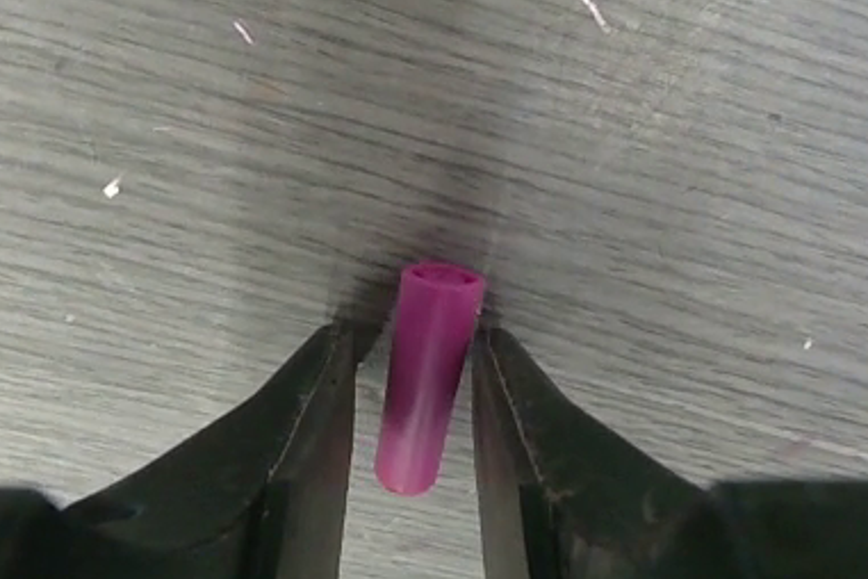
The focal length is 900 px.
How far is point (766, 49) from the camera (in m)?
0.128
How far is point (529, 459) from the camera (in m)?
0.088
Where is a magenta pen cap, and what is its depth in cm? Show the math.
Pixel: (424, 413)
Edge pixels: (388, 371), (459, 387)
Span in the image = √((459 − 388)² + (387 − 371)²) = 73 px
Actual span ≈ 1.2 cm
Distance = focal length × actual span ÷ span in the image = 900 × 1.2 ÷ 73 = 14.8 cm
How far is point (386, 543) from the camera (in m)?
0.172
